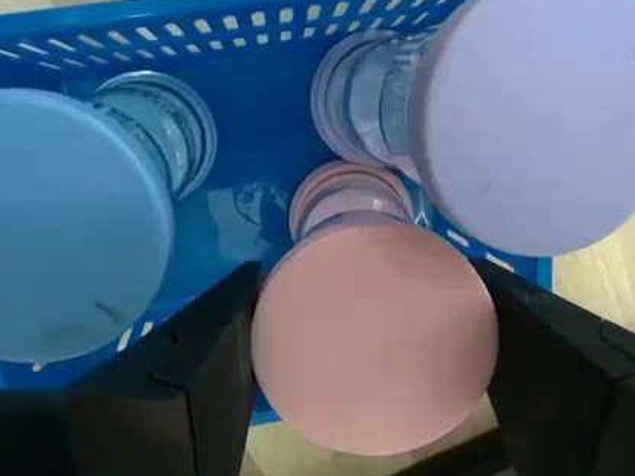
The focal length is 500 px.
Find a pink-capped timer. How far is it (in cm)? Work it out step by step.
Pixel: (375, 335)
Edges: (264, 276), (495, 359)
Apparent size = √((495 - 264)² + (359 - 276)²) = 245 px
True size ≈ 4.3 cm
Depth = focal length × true size / apparent size = 500 × 4.3 / 245 = 8.8 cm
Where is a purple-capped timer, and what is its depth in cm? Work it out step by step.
Pixel: (552, 100)
Edges: (465, 2), (560, 253)
Apparent size = √((560 - 465)² + (253 - 2)²) = 268 px
True size ≈ 4.0 cm
Depth = focal length × true size / apparent size = 500 × 4.0 / 268 = 7.5 cm
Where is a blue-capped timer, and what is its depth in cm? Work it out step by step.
Pixel: (16, 221)
Edges: (27, 90), (61, 358)
Apparent size = √((61 - 27)² + (358 - 90)²) = 270 px
True size ≈ 4.3 cm
Depth = focal length × true size / apparent size = 500 × 4.3 / 270 = 8.0 cm
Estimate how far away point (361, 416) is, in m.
0.085
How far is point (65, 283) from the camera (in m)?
0.077
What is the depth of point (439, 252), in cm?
8.2
